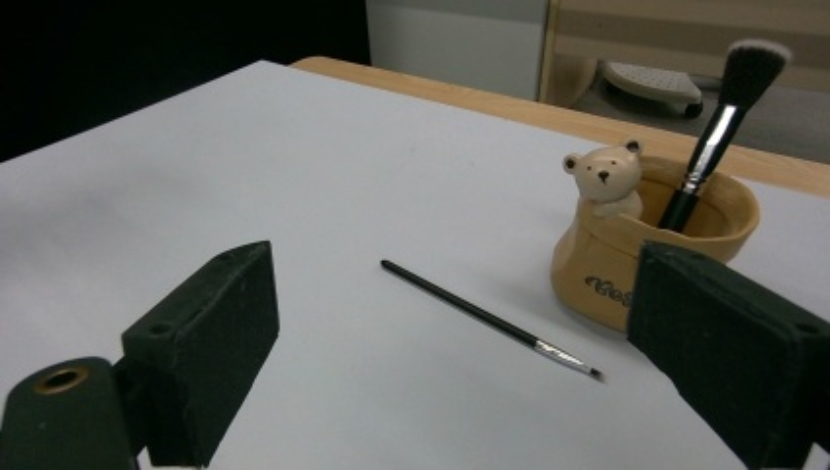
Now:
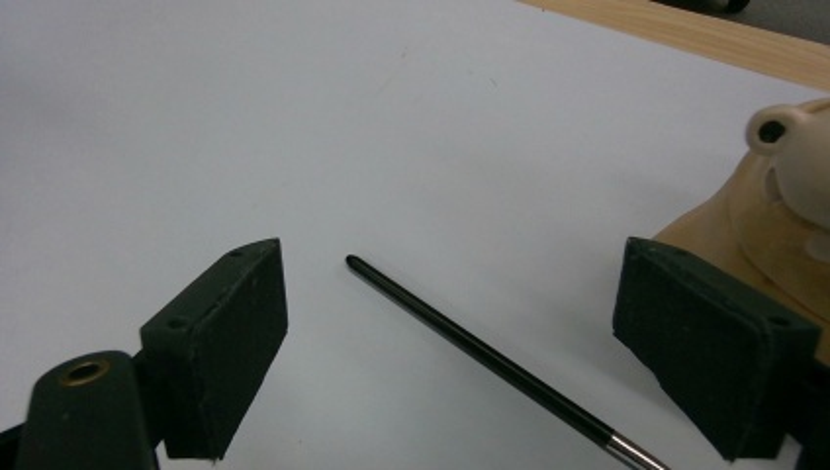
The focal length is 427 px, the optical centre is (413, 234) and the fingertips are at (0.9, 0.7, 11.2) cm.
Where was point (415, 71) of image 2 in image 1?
[421, 159]
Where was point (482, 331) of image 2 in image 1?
[470, 298]
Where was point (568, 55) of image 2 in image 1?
[522, 146]
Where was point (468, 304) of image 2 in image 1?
[460, 285]
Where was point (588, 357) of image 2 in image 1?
[531, 308]
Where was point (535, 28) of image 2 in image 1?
[501, 131]
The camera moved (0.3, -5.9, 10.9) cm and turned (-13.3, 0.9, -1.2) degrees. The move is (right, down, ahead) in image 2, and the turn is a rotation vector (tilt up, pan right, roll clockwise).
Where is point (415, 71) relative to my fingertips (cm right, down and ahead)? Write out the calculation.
In image 1: (421, 159)
Lens distortion: small
Without the rotation = (421, 159) rotated by (13.3, -0.9, 1.2) degrees = (417, 51)
Parallax in y = 51 - 71 = -20 px
Pixels from centre = 51 - 234 = -183 px
Depth = (focal length × move down - pixels from centre × move ahead) / parallax = (427 × (-5.9) - (-183) × 10.9) / (-20) = (-2519.3 - (-1994.7)) / (-20) = -524.6 / (-20) = 26.2 cm
Right of the camera = (x - centre x) × depth / focal length = (415 - 413) × 26.2 / 427 = 0.1 cm
Down from the camera = (y - centre y) × depth / focal length = (71 - 234) × 26.2 / 427 = -10.0 cm
Offset = (right, down, depth) - fingertips = (0.1, -10.0, 26.2) - (0.9, 0.7, 11.2) = (-0.8, -10.7, 15.0) cm
Would the fingertips close on that exact spot? no
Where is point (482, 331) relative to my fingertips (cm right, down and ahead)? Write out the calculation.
In image 1: (470, 298)
Lens distortion: small
Without the rotation = (470, 298) rotated by (13.3, -0.9, 1.2) degrees = (462, 199)
Parallax in y = 199 - 331 = -132 px
Pixels from centre = 199 - 234 = -35 px
Depth = (focal length × move down - pixels from centre × move ahead) / parallax = (427 × (-5.9) - (-35) × 10.9) / (-132) = (-2519.3 - (-381.5)) / (-132) = -2137.8 / (-132) = 16.2 cm
Right of the camera = (x - centre x) × depth / focal length = (482 - 413) × 16.2 / 427 = 2.6 cm
Down from the camera = (y - centre y) × depth / focal length = (331 - 234) × 16.2 / 427 = 3.7 cm
Offset = (right, down, depth) - fingertips = (2.6, 3.7, 16.2) - (0.9, 0.7, 11.2) = (1.7, 3.0, 5.0) cm
Would the fingertips close on that exact spot? no
